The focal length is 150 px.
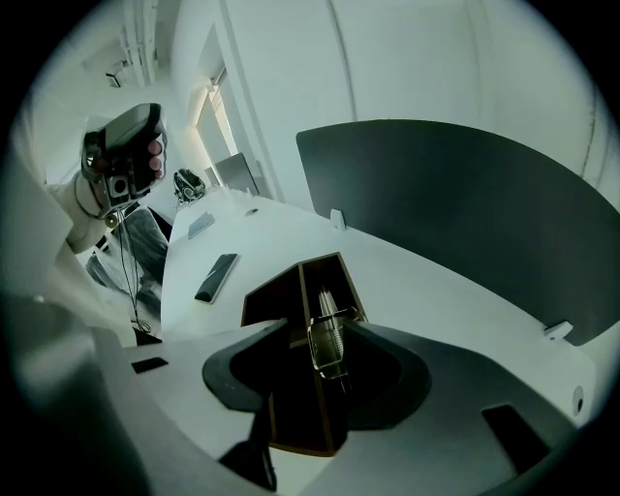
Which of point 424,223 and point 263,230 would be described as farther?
point 263,230

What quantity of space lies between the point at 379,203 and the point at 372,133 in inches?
5.25

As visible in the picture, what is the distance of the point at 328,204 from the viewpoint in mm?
387

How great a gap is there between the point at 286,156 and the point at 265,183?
0.769ft

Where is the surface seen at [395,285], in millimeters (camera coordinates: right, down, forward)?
(159, 71, 251)

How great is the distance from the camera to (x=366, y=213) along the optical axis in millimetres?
313

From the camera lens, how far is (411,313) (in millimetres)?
208

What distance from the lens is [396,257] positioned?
0.293 meters

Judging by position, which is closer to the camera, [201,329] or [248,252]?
[201,329]

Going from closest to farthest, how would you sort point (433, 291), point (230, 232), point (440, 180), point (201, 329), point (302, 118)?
point (440, 180), point (433, 291), point (201, 329), point (302, 118), point (230, 232)

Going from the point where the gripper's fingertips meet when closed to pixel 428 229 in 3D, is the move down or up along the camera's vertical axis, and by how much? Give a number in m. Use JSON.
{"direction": "up", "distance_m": 0.088}

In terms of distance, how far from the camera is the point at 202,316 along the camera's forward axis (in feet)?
0.937

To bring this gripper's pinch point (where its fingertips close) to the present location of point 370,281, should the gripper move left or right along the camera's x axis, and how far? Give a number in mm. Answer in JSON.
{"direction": "right", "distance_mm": 122}

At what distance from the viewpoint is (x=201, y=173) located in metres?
1.868

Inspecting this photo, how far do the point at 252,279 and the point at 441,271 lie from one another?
42.3 cm

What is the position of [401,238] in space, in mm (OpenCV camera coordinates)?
(191, -20, 283)

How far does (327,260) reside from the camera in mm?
188

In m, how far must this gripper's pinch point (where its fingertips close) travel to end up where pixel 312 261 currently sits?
0.087

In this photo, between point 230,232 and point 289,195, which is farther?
point 289,195

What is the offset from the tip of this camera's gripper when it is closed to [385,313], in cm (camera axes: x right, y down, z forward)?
(13.1, 5.8, 11.5)

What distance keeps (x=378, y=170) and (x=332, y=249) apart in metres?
0.201

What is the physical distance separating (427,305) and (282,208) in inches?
21.96

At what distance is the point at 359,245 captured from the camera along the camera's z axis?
0.344m

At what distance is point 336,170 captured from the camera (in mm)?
293

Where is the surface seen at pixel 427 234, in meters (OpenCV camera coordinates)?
(0.216, -0.025, 0.230)

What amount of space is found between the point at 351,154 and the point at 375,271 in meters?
0.237

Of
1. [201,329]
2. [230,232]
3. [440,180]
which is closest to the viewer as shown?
[440,180]
